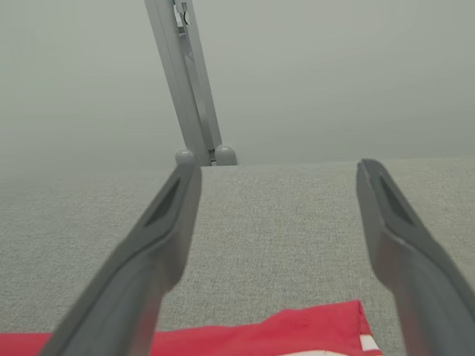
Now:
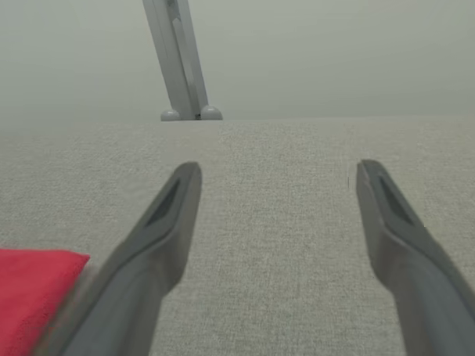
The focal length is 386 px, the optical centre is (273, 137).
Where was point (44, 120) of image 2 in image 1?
[60, 160]
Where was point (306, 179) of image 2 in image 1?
[324, 235]
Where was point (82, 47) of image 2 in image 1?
[98, 90]
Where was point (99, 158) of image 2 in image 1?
[116, 212]
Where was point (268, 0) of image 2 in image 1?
[279, 41]
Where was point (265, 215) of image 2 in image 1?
[284, 277]
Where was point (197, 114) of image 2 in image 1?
[212, 154]
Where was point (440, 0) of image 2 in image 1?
[450, 36]
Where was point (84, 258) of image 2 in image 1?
hidden
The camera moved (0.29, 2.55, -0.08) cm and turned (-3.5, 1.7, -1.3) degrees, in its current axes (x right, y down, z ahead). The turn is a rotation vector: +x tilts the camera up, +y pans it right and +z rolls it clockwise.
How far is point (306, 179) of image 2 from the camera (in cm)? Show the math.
Same point in image 1: (324, 235)
Lens distortion: small
Without the rotation = (324, 235) rotated by (3.5, -1.7, 1.3) degrees = (310, 211)
Shift in y = 211 - 179 = 32 px
Pixels from centre = 211 - 137 = 74 px
Depth = (focal length * move down - pixels from centre * move ahead) / shift = (386 * 2.55 - 74 * (-0.08)) / 32 = (984.3 - (-5.92)) / 32 = 990.22 / 32 = 30.9 cm
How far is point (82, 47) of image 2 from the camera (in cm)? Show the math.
Same point in image 1: (98, 90)
Lens distortion: small
Without the rotation = (98, 90) rotated by (3.5, -1.7, 1.3) degrees = (84, 61)
Shift in y = 61 - 47 = 14 px
Pixels from centre = 61 - 137 = -76 px
Depth = (focal length * move down - pixels from centre * move ahead) / shift = (386 * 2.55 - (-76) * (-0.08)) / 14 = (984.3 - 6.08) / 14 = 978.22 / 14 = 69.9 cm
